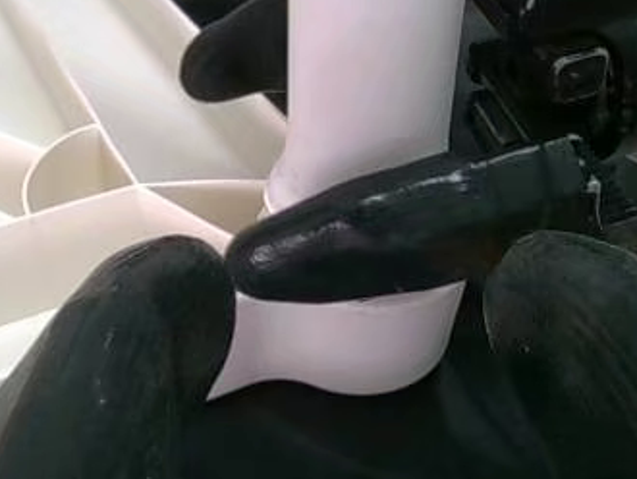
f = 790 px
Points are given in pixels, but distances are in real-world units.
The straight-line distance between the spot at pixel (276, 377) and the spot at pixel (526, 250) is 0.124 meters.
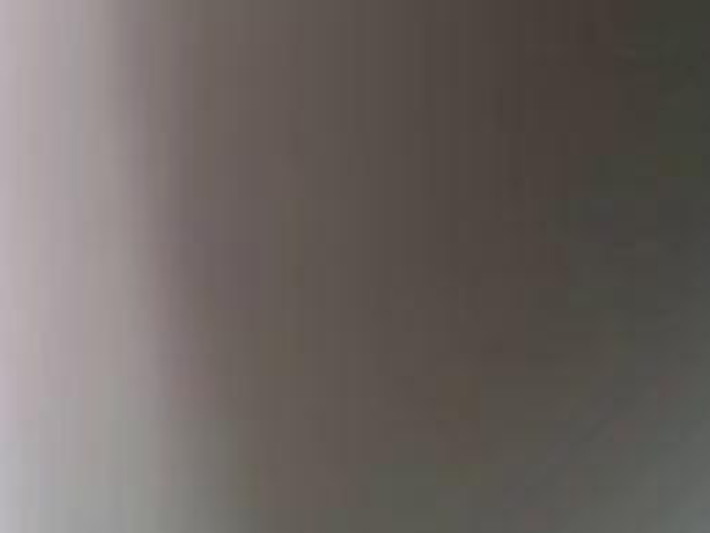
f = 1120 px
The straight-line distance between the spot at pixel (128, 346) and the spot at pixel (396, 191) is 0.019 meters.
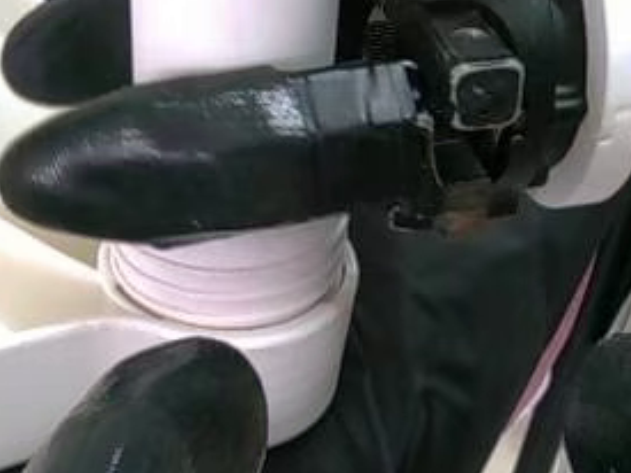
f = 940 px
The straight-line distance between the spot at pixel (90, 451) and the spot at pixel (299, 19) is 0.104 meters.
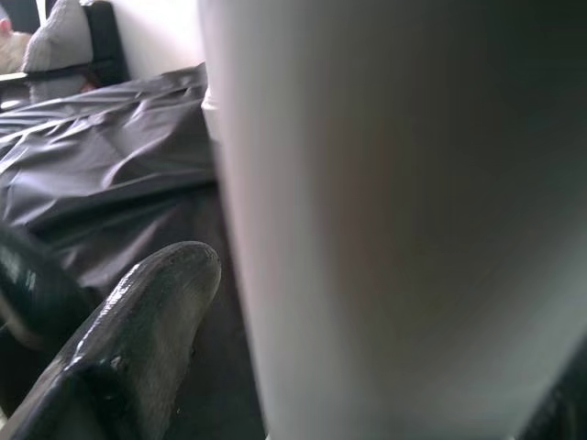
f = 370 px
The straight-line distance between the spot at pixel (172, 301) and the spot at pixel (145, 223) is 0.198 meters.
